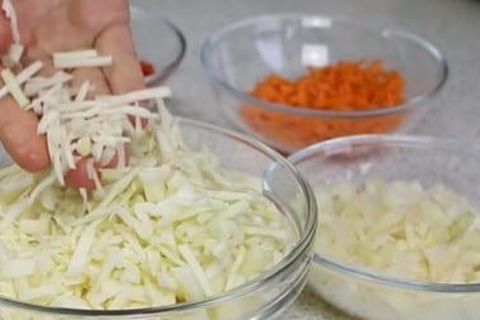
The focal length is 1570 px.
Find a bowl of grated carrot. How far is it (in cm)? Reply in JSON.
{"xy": [321, 77], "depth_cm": 100.1}
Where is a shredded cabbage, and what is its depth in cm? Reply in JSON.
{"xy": [109, 243], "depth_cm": 73.8}
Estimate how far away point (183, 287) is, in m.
0.72
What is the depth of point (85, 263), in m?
0.73
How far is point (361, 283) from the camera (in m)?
0.79
